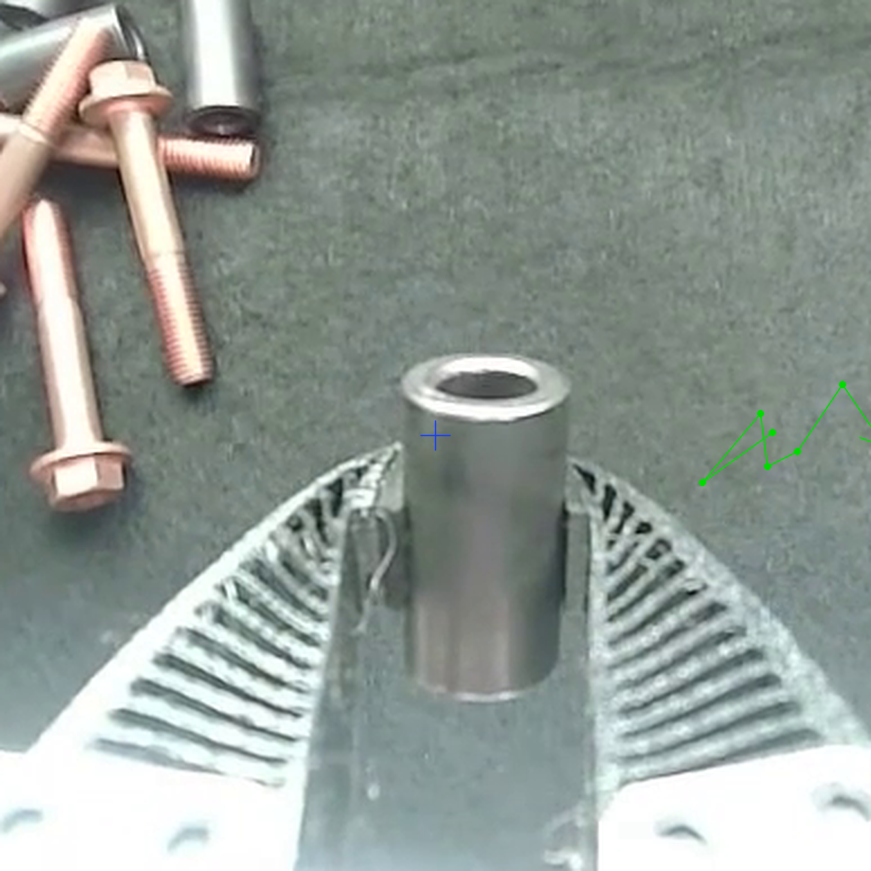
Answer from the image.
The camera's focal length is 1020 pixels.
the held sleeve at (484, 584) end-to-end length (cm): 4.0
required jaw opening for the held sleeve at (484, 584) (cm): 1.8
